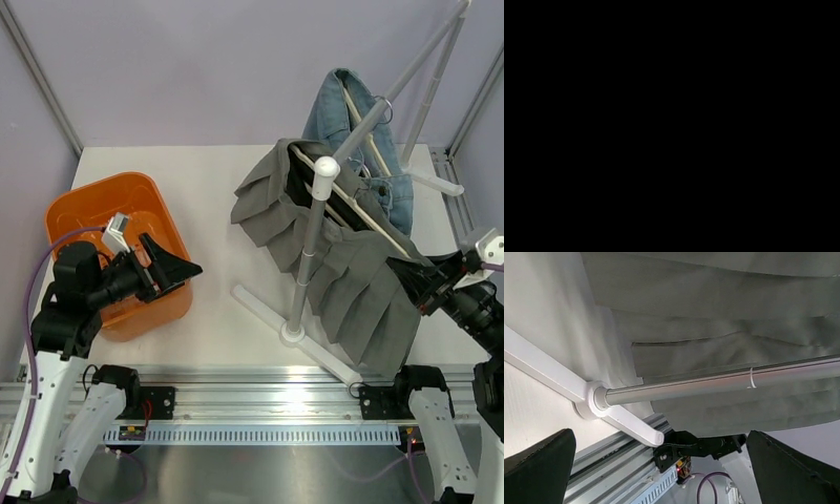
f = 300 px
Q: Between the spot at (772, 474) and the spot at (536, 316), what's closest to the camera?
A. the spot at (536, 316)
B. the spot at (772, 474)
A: B.
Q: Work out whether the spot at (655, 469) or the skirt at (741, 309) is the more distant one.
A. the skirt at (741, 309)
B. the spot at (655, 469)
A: B.
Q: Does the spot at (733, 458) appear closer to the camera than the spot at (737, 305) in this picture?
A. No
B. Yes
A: A.
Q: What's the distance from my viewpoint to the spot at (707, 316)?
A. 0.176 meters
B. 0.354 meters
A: B.
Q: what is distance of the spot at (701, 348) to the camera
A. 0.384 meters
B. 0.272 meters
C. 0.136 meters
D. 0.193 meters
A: A.
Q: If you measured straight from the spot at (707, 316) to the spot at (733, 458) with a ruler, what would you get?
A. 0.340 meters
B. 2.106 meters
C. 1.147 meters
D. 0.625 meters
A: A.
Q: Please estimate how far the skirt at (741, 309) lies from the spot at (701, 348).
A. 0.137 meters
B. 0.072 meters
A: B.
